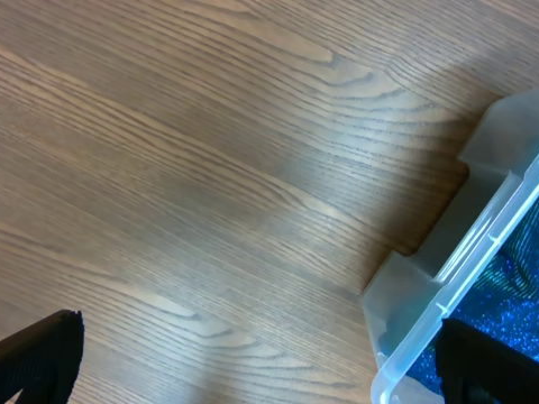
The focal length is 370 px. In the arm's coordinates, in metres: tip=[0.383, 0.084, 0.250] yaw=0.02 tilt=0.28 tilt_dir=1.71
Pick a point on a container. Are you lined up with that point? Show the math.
Container: at (533, 127)
Going straight down, the gripper lands at: (266, 192)
Error right in the picture ≈ 0.177 m
Error up in the picture ≈ 0.060 m
Picture right, in the arm's axes = (cos(yaw), sin(yaw)) = (cos(0.02), sin(0.02)) = (1.000, 0.020)
Picture up, in the arm's axes = (-sin(yaw), cos(yaw)) = (-0.020, 1.000)
Move = error right · picture right + error up · picture up = 0.177 · (1.000, 0.020) + 0.060 · (-0.020, 1.000) = (0.176, 0.064) m
Target = tip + move = (0.383, 0.084) + (0.176, 0.064) = (0.559, 0.148) m
Distance to move = √(0.176² + 0.064²) = 0.187 m
Lined up (within 0.02 m)? 0.187 ≥ 0.02, so no
